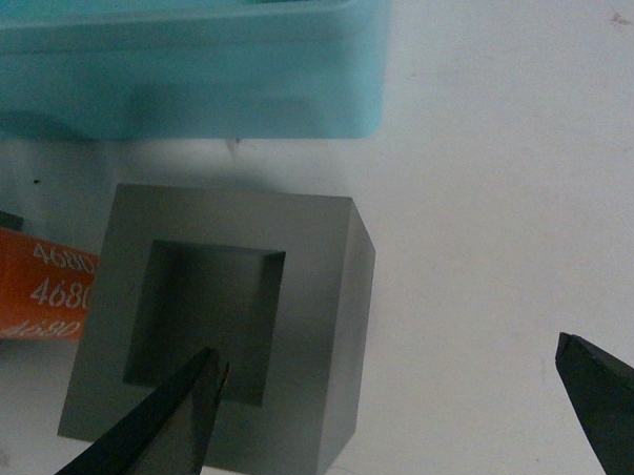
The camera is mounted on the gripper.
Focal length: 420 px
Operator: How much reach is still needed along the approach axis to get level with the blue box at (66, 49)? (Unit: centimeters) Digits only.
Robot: 9.7
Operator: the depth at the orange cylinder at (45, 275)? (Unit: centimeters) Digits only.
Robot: 17.6
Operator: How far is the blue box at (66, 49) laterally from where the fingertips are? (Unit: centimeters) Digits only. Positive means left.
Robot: +10.9
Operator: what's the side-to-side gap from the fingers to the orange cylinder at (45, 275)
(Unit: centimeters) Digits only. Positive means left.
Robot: +13.1
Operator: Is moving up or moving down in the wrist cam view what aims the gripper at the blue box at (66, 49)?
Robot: up
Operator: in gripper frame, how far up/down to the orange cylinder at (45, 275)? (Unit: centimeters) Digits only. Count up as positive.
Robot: -2.5
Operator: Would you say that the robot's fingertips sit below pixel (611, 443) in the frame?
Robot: no
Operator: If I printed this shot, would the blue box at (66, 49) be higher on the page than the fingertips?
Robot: yes
